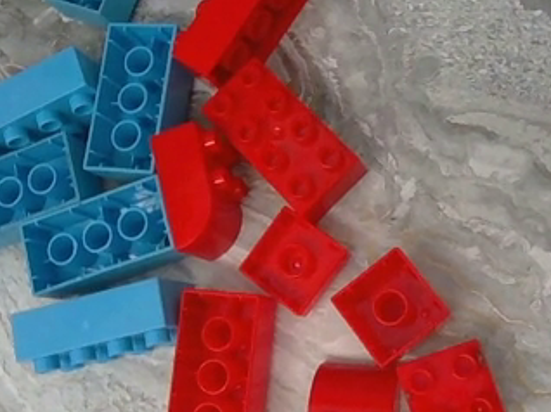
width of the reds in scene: 32 millimeters
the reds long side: 66 millimeters
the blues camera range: 272 millimeters
